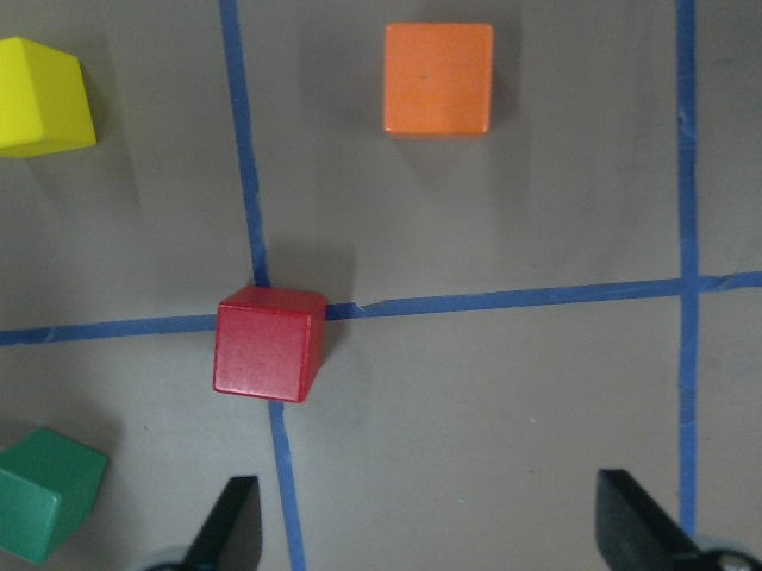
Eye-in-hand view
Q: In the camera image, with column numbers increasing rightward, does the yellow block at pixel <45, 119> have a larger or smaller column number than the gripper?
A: Smaller
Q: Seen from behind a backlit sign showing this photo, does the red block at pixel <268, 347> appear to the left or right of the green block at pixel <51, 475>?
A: Left
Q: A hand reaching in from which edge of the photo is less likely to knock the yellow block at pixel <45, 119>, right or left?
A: Right
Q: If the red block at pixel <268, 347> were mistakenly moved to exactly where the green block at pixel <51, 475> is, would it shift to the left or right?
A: Left
